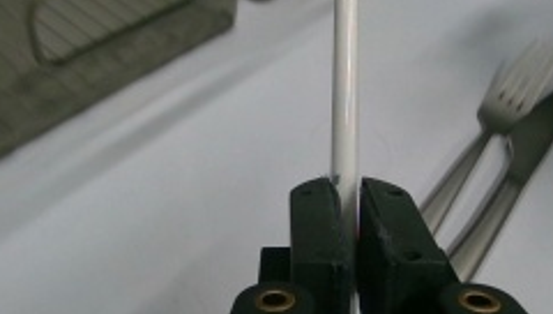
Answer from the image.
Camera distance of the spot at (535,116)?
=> 0.270 m
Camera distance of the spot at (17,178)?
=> 0.199 m
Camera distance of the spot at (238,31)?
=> 0.281 m
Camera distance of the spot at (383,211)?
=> 0.087 m
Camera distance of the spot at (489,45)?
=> 0.314 m
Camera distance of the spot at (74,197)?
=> 0.197 m
